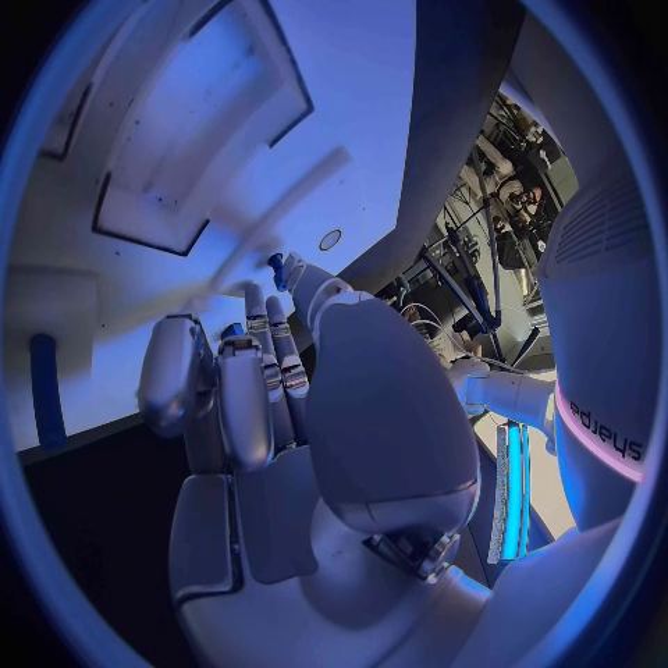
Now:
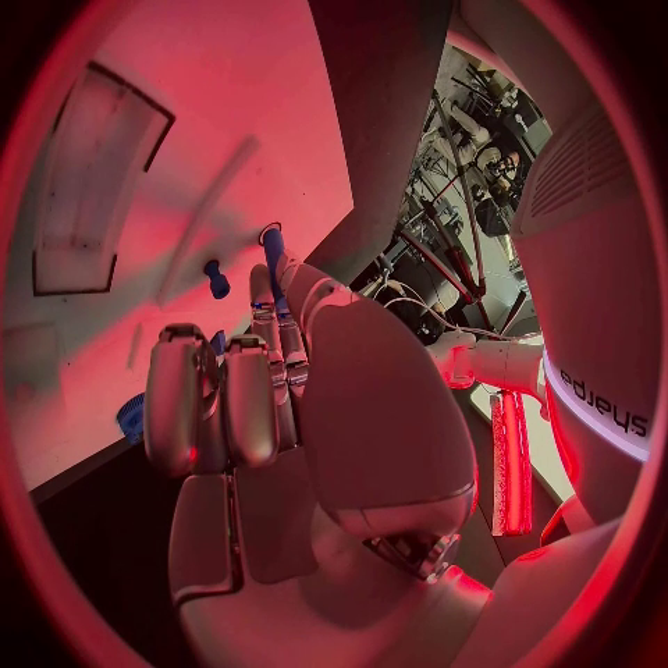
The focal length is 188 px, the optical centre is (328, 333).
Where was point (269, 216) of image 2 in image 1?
[334, 223]
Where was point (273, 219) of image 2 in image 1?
[336, 226]
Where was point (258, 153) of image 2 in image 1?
[343, 165]
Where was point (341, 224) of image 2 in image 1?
[381, 241]
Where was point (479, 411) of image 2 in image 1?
[483, 445]
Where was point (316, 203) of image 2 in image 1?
[370, 220]
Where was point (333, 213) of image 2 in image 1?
[378, 231]
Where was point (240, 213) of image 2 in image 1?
[314, 215]
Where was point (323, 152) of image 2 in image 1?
[388, 176]
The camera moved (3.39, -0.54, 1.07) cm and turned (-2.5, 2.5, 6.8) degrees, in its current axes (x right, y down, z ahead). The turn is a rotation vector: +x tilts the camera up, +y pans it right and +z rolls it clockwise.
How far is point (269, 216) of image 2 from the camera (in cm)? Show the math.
In image 1: (334, 223)
Lens distortion: too large to triangulate
Depth by eye ≈ 12.7 cm
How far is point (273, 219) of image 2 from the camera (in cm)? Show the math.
In image 1: (336, 226)
Lens distortion: too large to triangulate
Depth by eye ≈ 13.2 cm
